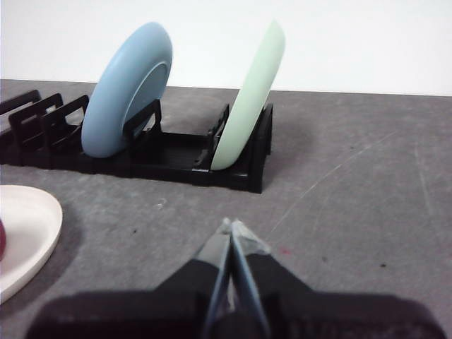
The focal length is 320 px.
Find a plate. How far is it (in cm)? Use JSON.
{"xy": [134, 79], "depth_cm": 36.1}
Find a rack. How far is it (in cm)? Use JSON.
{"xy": [191, 157], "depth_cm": 47.5}
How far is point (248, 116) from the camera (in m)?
0.320
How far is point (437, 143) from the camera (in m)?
0.511
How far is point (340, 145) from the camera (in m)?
0.512
